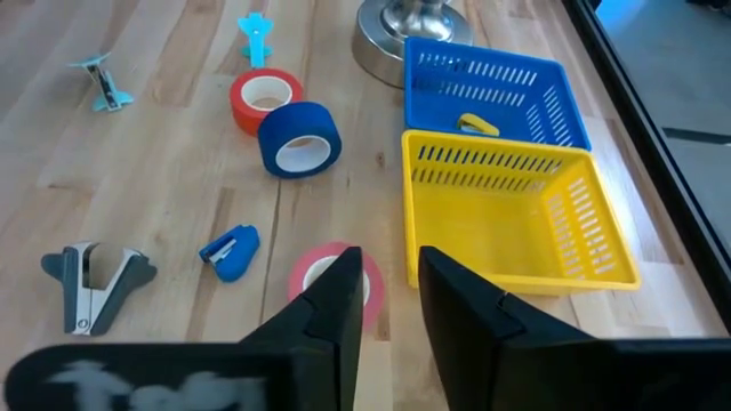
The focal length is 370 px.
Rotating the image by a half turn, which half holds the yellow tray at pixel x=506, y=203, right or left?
Left.
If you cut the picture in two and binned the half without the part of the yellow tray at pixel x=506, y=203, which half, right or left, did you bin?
Left.
